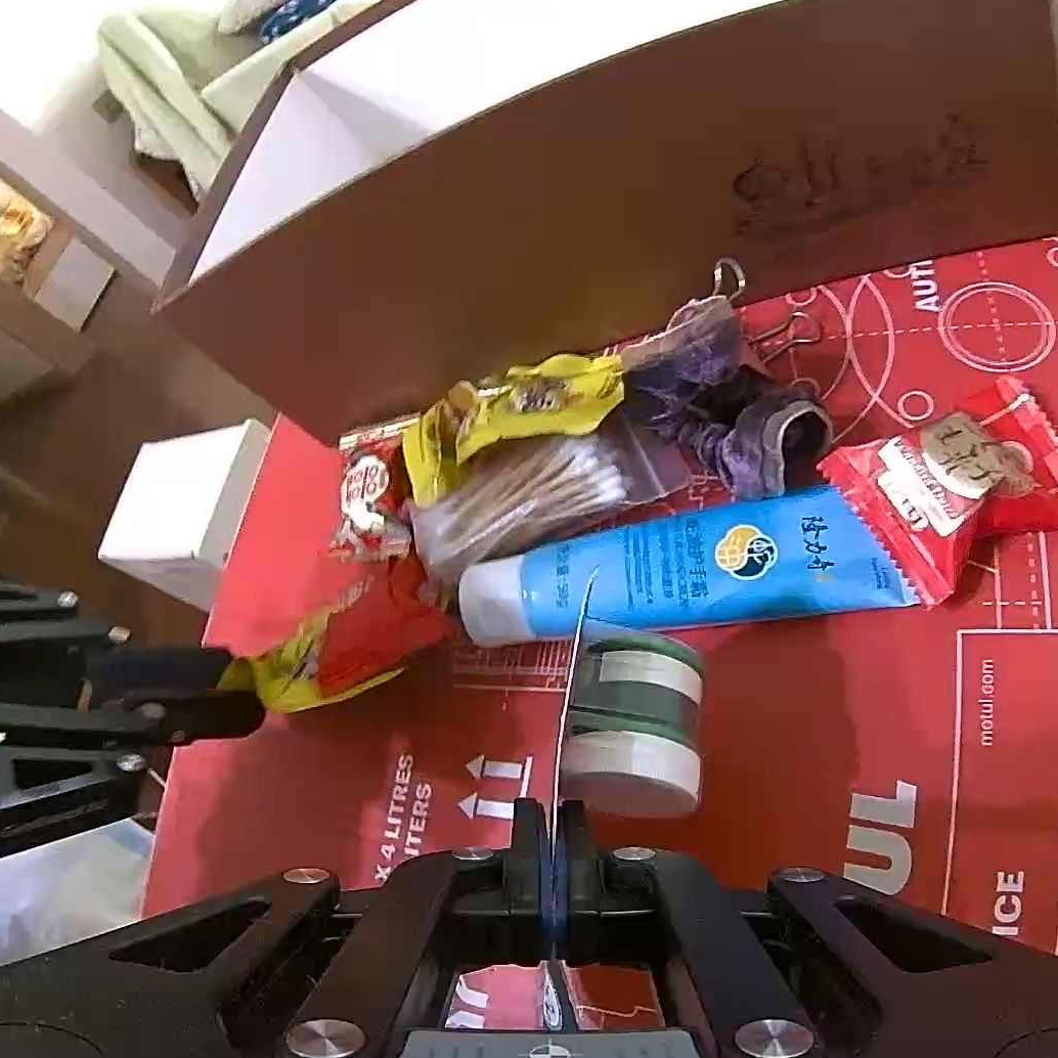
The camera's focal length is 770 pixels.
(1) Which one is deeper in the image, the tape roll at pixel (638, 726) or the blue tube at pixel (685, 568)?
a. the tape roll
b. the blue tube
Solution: b
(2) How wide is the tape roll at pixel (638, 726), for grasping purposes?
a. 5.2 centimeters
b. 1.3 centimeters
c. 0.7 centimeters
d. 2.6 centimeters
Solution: d
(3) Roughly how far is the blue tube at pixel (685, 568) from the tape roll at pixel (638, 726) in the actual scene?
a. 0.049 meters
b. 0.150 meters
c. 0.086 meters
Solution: c
